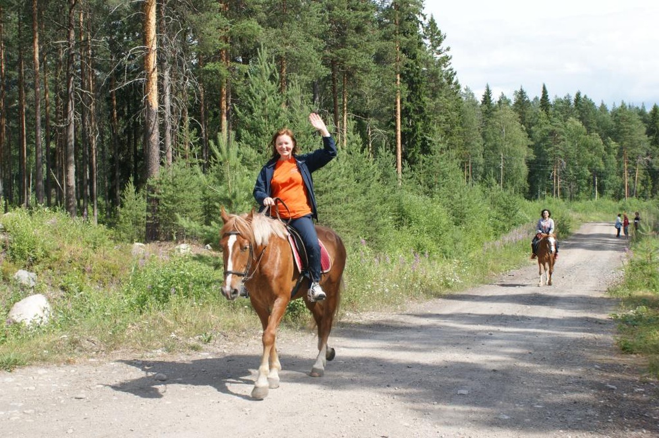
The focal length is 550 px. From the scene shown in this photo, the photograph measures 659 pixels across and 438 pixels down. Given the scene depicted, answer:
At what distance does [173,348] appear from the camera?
767 cm

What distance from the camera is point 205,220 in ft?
65.2

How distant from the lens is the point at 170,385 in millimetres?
6000

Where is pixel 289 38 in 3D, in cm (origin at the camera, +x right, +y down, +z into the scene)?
(-202, -916, 2798)

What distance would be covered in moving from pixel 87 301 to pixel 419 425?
7356mm

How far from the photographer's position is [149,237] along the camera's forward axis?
18156 millimetres

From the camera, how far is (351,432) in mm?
4746

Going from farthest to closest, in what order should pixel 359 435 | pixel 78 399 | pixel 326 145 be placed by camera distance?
1. pixel 326 145
2. pixel 78 399
3. pixel 359 435

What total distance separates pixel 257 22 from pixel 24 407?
2660 centimetres

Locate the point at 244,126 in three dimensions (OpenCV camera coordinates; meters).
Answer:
(-2.21, -2.39, 14.30)

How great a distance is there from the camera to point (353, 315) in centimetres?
1127

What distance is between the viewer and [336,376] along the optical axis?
6.57 metres

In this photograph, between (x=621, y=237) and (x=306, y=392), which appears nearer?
(x=306, y=392)

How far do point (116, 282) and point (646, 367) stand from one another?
1197 centimetres

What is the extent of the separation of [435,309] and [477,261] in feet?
30.6

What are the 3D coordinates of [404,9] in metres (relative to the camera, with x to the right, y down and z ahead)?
(4.96, -13.90, 36.56)

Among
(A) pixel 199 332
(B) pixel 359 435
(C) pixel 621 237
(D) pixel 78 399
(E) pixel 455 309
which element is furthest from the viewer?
(C) pixel 621 237

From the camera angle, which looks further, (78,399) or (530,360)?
(530,360)

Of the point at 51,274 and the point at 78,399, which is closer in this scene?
the point at 78,399

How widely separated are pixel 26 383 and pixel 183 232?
42.6ft

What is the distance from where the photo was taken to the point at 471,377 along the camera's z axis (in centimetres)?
657

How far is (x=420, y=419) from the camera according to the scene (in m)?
5.06

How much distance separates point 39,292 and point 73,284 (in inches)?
34.3
